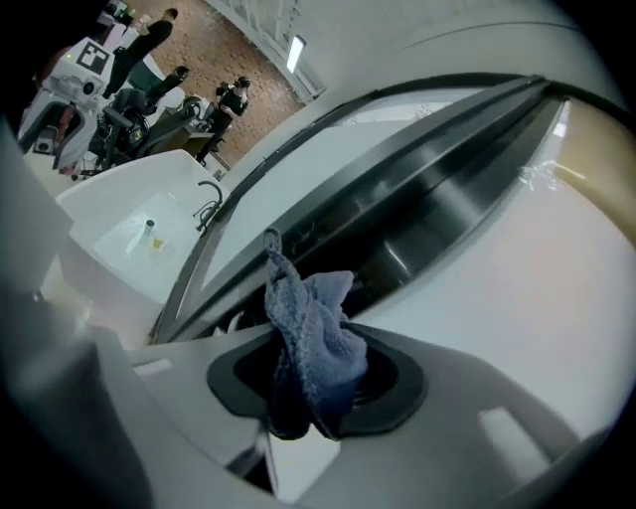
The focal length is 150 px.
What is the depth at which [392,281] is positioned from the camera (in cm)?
13.4

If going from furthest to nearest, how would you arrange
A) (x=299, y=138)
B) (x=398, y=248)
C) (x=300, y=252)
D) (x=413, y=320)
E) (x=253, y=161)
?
(x=253, y=161)
(x=299, y=138)
(x=300, y=252)
(x=398, y=248)
(x=413, y=320)

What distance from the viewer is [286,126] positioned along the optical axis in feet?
6.61

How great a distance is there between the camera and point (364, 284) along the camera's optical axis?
149mm

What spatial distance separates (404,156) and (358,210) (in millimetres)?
111

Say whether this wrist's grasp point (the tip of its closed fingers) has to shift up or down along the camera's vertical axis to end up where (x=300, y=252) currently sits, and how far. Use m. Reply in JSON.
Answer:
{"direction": "up", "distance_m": 0.051}

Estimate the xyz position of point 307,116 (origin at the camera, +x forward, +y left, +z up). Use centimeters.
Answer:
(199.7, 17.3, 220.0)

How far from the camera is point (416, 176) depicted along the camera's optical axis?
0.15 metres

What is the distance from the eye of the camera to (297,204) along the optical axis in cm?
23.9

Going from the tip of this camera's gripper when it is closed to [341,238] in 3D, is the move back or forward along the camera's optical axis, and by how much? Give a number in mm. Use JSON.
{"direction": "forward", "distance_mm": 66}

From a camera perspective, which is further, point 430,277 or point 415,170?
point 415,170

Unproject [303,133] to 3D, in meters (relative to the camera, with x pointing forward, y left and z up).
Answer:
(1.396, 0.158, 1.270)

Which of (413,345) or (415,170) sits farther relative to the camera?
(415,170)

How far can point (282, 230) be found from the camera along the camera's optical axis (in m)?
0.22

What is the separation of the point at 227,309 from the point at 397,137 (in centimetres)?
39.1

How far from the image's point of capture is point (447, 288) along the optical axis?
0.11 m

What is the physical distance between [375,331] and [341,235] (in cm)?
11.0

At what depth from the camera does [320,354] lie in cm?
7.7

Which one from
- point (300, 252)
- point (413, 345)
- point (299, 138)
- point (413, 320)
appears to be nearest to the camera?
point (413, 345)

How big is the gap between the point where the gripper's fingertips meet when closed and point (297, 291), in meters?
0.03

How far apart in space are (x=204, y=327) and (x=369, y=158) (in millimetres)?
408

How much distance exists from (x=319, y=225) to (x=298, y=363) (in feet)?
0.51

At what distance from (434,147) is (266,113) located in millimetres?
4049

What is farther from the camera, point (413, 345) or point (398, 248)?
point (398, 248)

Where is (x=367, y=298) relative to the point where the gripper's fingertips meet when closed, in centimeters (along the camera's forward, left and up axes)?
(3.4, -5.5, 0.5)

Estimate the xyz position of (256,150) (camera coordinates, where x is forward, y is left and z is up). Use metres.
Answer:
(2.076, 0.988, 1.613)

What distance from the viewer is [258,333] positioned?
3.09 inches
